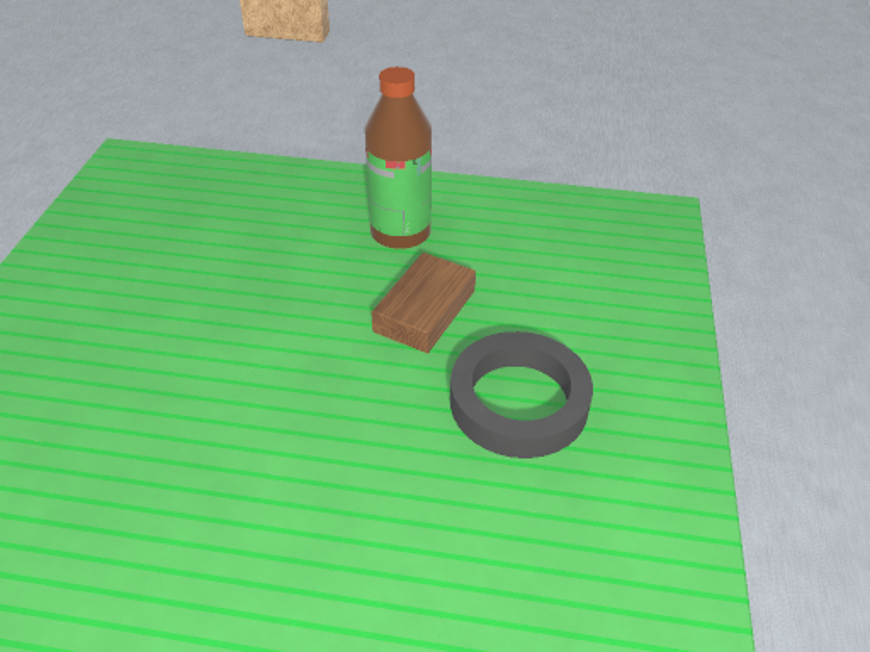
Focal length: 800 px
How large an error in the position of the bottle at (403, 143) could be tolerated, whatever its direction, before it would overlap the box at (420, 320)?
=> 4 cm.
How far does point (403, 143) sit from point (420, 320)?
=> 15 cm.
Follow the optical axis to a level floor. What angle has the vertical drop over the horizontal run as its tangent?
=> 45 deg.
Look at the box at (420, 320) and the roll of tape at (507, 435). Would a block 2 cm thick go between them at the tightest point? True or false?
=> True.
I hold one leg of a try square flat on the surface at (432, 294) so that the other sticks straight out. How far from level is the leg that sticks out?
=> 90 deg.
